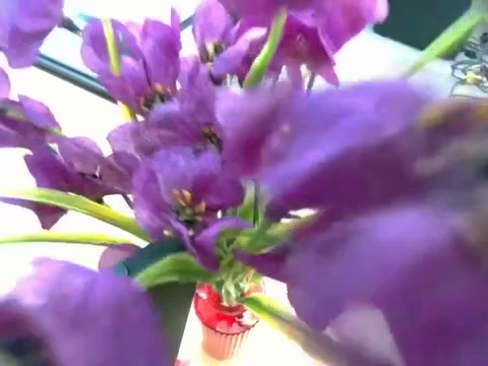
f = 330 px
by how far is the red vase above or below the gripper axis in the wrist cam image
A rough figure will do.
0.16m down
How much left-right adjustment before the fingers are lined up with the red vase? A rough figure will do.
0.04m left
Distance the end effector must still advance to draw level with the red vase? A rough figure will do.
0.10m
